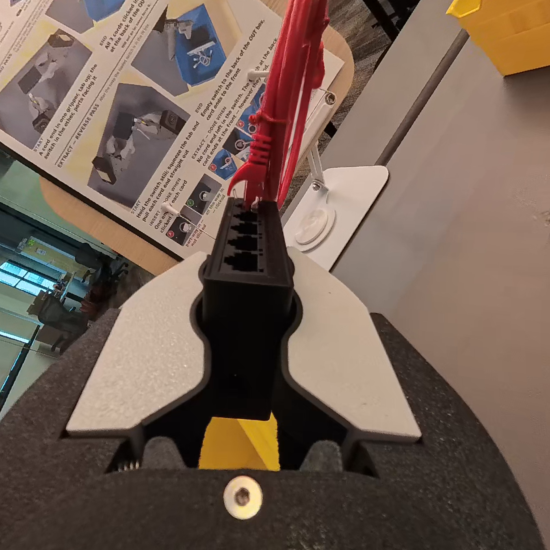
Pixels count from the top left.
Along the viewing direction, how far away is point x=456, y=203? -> I'd say 34.6 centimetres.
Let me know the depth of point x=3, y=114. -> The camera is 32.1 centimetres from point x=3, y=114.
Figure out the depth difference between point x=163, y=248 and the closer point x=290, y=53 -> Roughly 23.5 centimetres.
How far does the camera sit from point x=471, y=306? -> Point x=471, y=306 sits about 28.5 centimetres away.
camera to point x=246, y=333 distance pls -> It's roughly 8.8 centimetres from the lens.
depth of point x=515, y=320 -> 25.9 centimetres.
